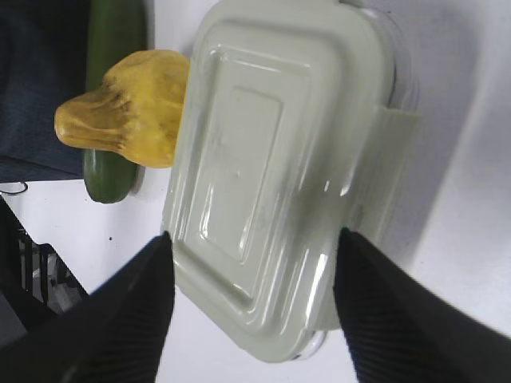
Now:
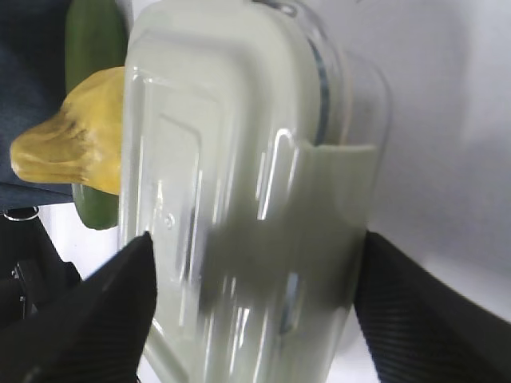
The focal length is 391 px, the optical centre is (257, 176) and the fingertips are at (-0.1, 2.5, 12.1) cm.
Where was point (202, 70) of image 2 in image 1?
[293, 50]
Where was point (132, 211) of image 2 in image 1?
[193, 169]
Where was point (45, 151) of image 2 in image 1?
[91, 117]
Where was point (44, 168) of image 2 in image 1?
[88, 133]
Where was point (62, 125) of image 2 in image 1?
[107, 96]
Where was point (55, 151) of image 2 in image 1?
[101, 118]
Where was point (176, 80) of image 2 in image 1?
[263, 57]
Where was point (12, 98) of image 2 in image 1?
[26, 72]
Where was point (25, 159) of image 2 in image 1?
[72, 124]
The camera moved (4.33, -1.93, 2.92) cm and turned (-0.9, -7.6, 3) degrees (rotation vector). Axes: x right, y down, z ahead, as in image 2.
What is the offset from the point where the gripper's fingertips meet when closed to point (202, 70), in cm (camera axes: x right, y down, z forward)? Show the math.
Match in image 1: (293, 50)
Lens distortion: small
With the camera's turn undone = (293, 50) rotated by (0.9, 7.6, -3) degrees = (340, 37)
Shift in x = 340 - 202 = 138 px
Pixels from centre = 340 - 257 = 83 px
Depth = (focal length × move right - pixels from centre × move ahead) / shift = (391 × 4.33 - 83 × 2.92) / 138 = (1693.03 - 242.36) / 138 = 1450.67 / 138 = 10.5 cm
Right of the camera = (x - centre x) × depth / focal length = (202 - 257) × 10.5 / 391 = -1.5 cm
Down from the camera = (y - centre y) × depth / focal length = (70 - 176) × 10.5 / 391 = -2.8 cm
From the fingertips = (right, down, depth) - fingertips = (-1.5, -2.8, 10.5) - (-0.1, 2.5, 12.1) = (-1.4, -5.3, -1.6) cm
Between the fingers? no
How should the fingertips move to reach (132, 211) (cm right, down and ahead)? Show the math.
Match in image 1: (193, 169)
Lens distortion: small
With the camera's turn undone = (193, 169) rotated by (0.9, 7.6, -3) degrees = (245, 165)
Shift in x = 245 - 132 = 113 px
Pixels from centre = 245 - 257 = -12 px
Depth = (focal length × move right - pixels from centre × move ahead) / shift = (391 × 4.33 - (-12) × 2.92) / 113 = (1693.03 - (-35.04)) / 113 = 1728.07 / 113 = 15.3 cm
Right of the camera = (x - centre x) × depth / focal length = (132 - 257) × 15.3 / 391 = -4.9 cm
Down from the camera = (y - centre y) × depth / focal length = (211 - 176) × 15.3 / 391 = 1.4 cm
From the fingertips = (right, down, depth) - fingertips = (-4.9, 1.4, 15.3) - (-0.1, 2.5, 12.1) = (-4.8, -1.1, 3.2) cm
Between the fingers? no
